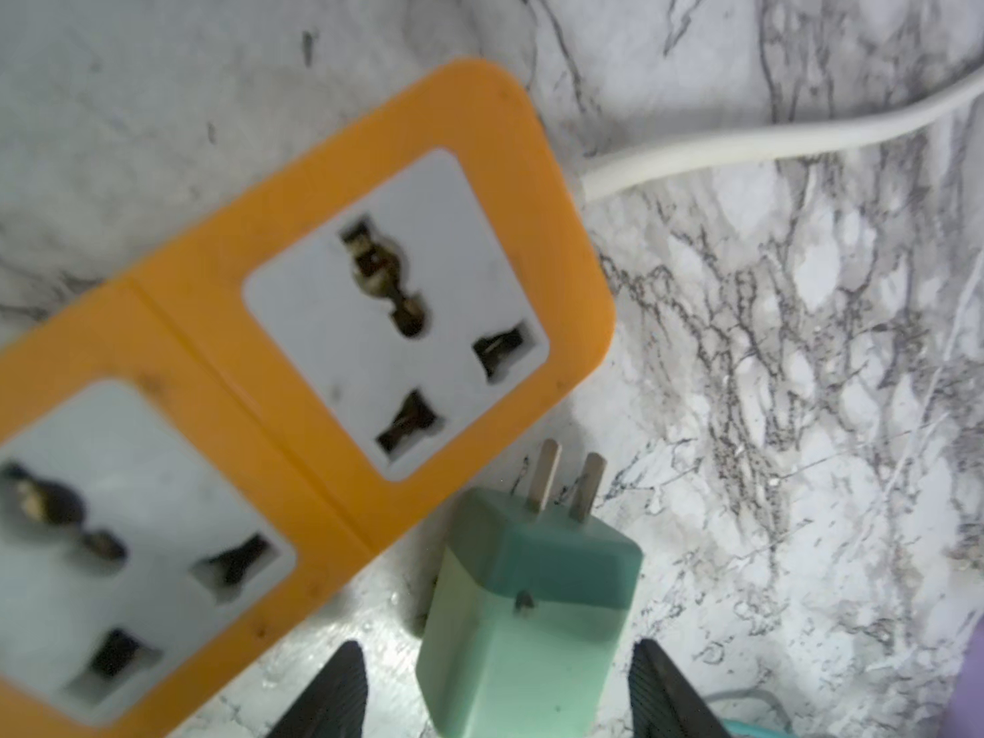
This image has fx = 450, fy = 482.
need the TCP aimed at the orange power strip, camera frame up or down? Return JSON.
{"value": "up"}
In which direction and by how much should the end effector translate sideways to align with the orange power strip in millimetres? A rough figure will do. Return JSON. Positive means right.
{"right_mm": -34}
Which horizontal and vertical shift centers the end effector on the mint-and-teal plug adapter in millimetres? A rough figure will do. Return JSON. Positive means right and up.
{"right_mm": 8, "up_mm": 9}
